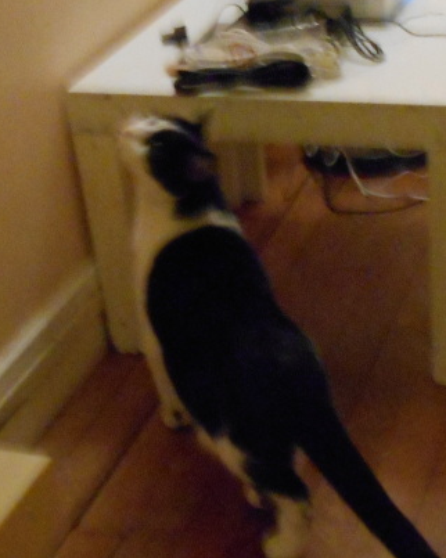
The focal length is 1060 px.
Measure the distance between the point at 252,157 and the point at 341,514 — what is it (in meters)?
0.95

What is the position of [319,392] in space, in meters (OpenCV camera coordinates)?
(0.11, 0.13, 1.24)

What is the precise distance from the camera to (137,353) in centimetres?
183

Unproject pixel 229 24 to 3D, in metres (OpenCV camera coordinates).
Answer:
(0.01, -0.43, 1.79)

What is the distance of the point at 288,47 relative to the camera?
1630 millimetres

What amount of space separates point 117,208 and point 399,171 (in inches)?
31.8

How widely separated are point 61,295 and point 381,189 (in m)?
0.82

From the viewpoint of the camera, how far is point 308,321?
6.05 ft

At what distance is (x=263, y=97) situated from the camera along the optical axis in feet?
5.07

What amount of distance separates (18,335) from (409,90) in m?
0.68

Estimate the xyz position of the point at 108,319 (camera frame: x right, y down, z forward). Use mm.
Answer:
(-194, 69, 1822)

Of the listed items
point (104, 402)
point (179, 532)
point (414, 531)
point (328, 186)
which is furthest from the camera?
point (328, 186)

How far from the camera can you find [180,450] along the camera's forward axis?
160cm

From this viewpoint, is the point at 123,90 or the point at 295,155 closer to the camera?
the point at 123,90

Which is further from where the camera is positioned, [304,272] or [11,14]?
[304,272]

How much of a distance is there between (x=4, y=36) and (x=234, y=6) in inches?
19.1

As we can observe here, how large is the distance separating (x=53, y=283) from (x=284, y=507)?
1.98 feet

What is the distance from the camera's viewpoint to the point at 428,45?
5.40ft

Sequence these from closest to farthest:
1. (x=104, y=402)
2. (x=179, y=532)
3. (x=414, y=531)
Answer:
1. (x=414, y=531)
2. (x=179, y=532)
3. (x=104, y=402)

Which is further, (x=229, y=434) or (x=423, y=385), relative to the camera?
(x=423, y=385)

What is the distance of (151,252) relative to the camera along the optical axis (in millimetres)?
1430

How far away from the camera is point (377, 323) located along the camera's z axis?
1821mm

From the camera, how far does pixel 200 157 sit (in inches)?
55.3
